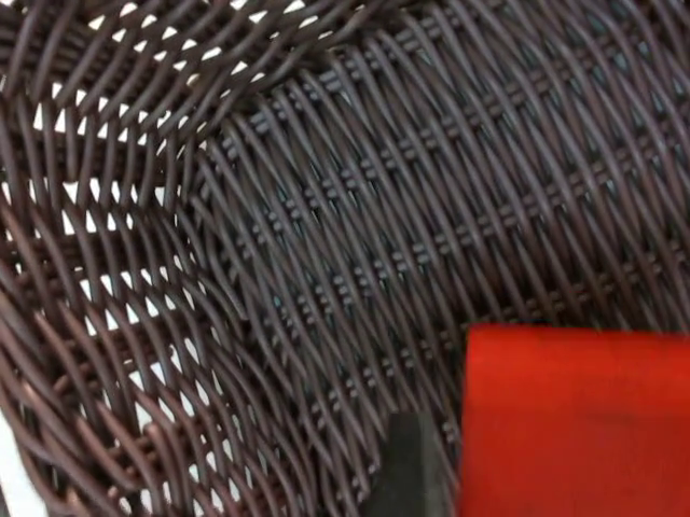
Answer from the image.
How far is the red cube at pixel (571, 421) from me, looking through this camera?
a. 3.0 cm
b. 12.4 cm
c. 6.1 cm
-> b. 12.4 cm
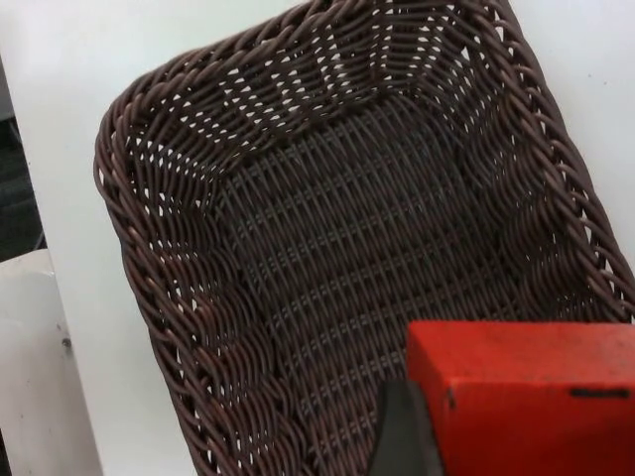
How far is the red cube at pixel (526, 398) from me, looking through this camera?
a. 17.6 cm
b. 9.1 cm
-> b. 9.1 cm
